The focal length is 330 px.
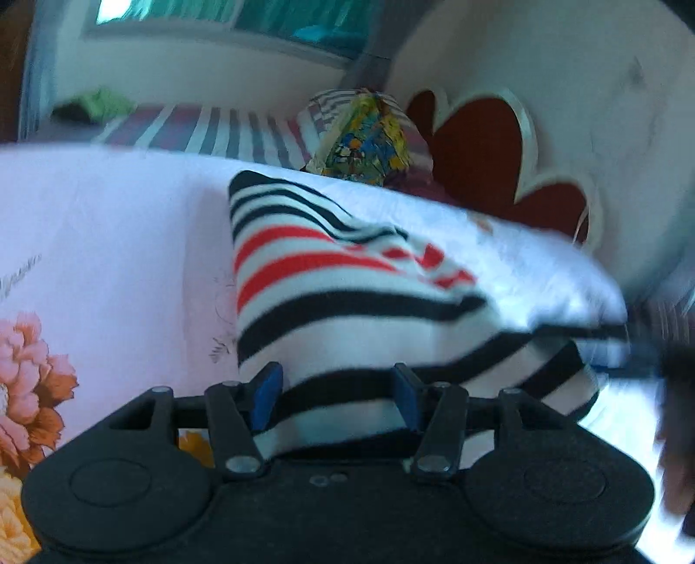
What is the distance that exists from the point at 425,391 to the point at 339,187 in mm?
389

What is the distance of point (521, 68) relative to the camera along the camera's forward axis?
102.1 cm

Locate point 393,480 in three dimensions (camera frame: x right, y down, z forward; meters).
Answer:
(0.011, 0.037, 0.056)

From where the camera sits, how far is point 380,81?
4.970 feet

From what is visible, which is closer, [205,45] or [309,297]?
[309,297]

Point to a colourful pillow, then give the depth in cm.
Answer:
(369, 135), 113.3 cm

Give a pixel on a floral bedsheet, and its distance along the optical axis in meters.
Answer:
(109, 243), 0.212 meters

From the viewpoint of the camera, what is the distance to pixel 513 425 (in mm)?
71

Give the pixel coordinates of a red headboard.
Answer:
(487, 148)

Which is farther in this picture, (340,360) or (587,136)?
(587,136)

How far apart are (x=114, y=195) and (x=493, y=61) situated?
172.7 centimetres

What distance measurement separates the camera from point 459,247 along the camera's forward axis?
0.437m

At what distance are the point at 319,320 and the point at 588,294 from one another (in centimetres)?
60.6

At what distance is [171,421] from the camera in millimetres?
75

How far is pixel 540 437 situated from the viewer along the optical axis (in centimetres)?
6.2

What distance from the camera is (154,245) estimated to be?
0.761 ft

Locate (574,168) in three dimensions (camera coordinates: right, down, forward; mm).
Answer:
(832, -456, 856)

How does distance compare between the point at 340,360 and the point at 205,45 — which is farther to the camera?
the point at 205,45

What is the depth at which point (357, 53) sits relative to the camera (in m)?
1.444

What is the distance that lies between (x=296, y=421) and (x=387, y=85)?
193.0cm
